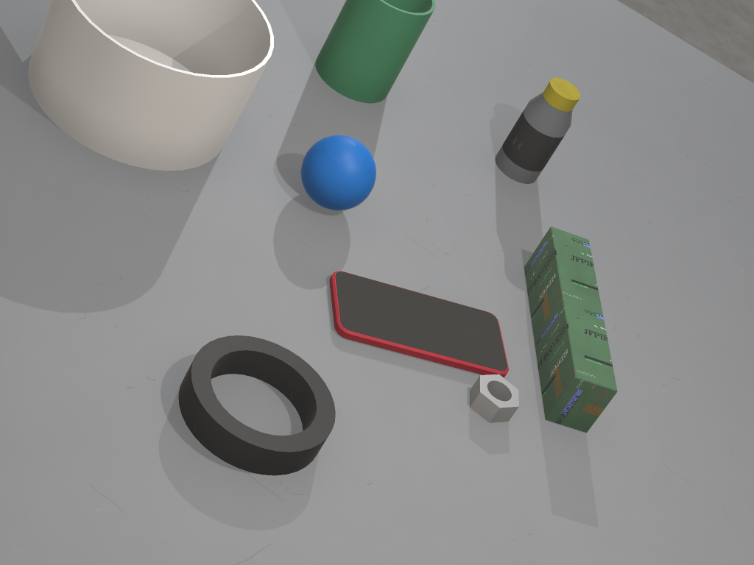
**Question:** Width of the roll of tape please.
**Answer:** 10 centimeters

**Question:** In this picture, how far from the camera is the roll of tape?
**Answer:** 111 centimeters

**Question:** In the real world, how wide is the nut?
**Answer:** 4 centimeters

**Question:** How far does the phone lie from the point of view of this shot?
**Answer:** 130 centimeters

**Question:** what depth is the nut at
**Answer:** 126 centimeters

